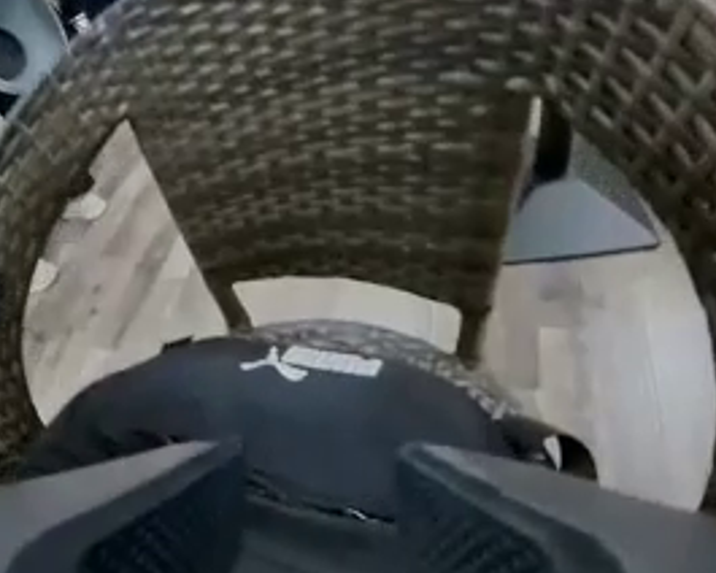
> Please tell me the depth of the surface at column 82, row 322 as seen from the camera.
About 103.1 cm.
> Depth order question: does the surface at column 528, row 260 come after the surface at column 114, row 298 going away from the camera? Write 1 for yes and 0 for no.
0
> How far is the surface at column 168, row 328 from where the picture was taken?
About 92.7 cm.
